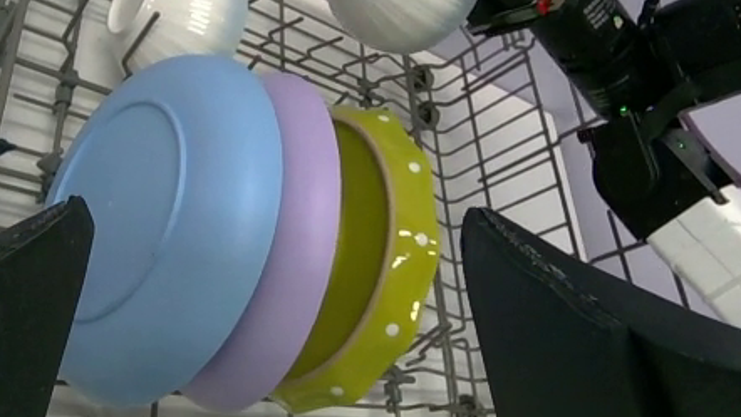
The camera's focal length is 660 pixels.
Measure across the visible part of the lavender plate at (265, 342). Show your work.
True span ≈ 16.6 cm
Edge pixels: (237, 409), (317, 92)
Apparent span = √((317 - 237)² + (409 - 92)²) = 327 px
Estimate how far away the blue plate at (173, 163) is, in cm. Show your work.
True span ≈ 17.4 cm
Edge pixels: (158, 62), (180, 387)
Apparent span = √((180 - 158)² + (387 - 62)²) = 326 px
Distance from the camera = focal length × true span / apparent span = 660 × 17.4 / 326 = 35.2 cm
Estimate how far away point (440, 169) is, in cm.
73.4
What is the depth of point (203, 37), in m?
0.461
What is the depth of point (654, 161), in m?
0.426
